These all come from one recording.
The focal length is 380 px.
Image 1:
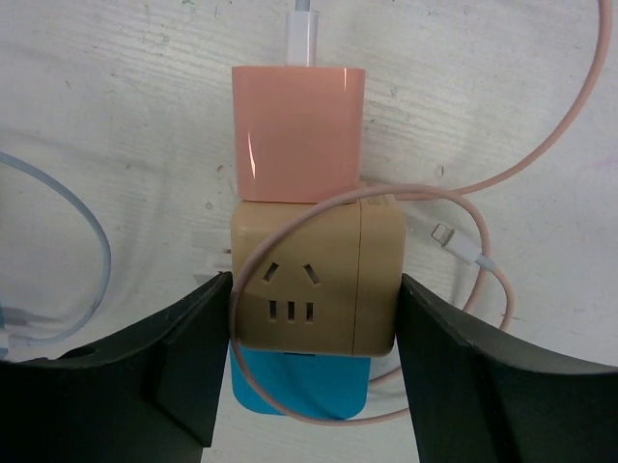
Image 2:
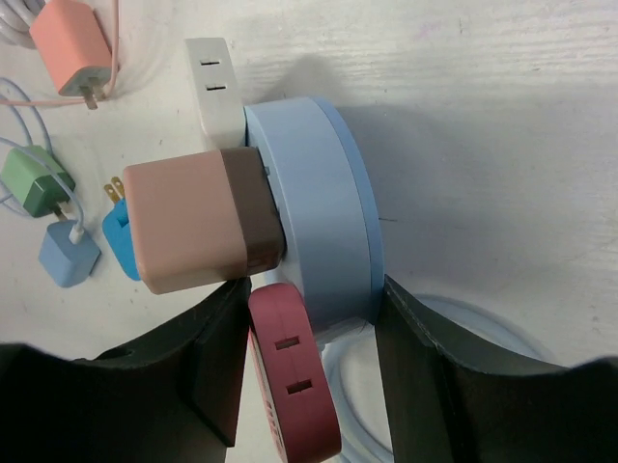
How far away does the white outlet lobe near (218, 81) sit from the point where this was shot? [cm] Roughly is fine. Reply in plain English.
15 centimetres from the camera.
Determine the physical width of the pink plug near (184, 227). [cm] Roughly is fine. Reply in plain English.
Probably around 5 centimetres.
